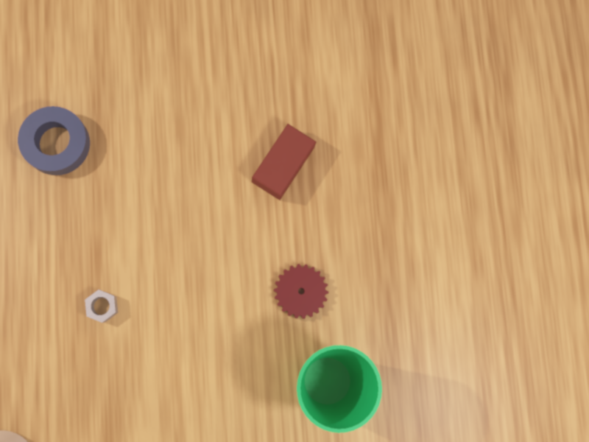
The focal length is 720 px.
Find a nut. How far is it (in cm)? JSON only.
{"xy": [92, 301], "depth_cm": 65.0}
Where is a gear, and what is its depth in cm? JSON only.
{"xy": [309, 287], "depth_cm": 66.7}
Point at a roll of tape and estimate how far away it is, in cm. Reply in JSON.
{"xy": [45, 123], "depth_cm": 66.6}
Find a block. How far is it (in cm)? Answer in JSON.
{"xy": [283, 161], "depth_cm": 66.7}
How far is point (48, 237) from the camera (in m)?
0.669
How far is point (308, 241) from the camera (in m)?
0.683
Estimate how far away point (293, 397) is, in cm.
66.1
